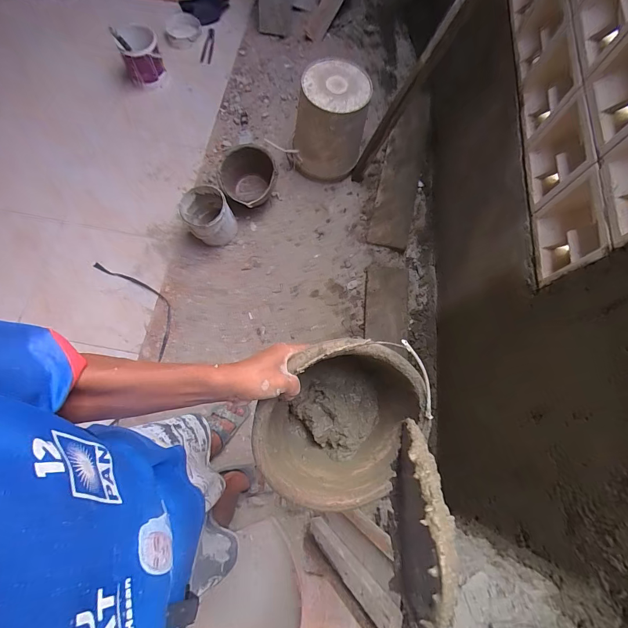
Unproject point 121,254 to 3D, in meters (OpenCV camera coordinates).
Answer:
(-0.794, -0.245, 1.405)

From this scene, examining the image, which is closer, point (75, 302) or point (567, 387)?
point (567, 387)

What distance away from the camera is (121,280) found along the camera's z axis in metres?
1.38

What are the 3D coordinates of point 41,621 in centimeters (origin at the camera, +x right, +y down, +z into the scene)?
(-15.4, 17.4, 19.3)

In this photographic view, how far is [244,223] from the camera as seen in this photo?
1445 millimetres

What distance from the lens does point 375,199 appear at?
148.6 cm

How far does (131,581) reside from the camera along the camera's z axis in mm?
292

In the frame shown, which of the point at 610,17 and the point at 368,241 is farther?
the point at 368,241

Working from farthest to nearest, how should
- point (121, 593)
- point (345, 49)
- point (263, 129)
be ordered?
point (345, 49)
point (263, 129)
point (121, 593)

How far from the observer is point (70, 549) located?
231 mm

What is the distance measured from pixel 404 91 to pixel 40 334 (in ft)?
4.16

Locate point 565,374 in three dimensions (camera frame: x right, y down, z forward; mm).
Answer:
(526, 126, 716)

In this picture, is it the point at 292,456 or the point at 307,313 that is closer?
the point at 292,456

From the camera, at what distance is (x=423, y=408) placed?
0.49 metres

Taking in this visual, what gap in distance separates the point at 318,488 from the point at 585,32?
106.7 centimetres

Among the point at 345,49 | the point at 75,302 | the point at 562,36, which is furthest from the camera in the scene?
the point at 345,49

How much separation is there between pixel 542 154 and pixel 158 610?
1110 millimetres

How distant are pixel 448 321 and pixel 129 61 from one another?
1.69m

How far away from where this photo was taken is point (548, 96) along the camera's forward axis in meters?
0.85

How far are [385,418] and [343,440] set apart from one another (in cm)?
8.1

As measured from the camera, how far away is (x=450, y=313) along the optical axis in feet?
4.10

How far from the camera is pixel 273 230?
1.45 m

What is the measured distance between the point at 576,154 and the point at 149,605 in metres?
1.04
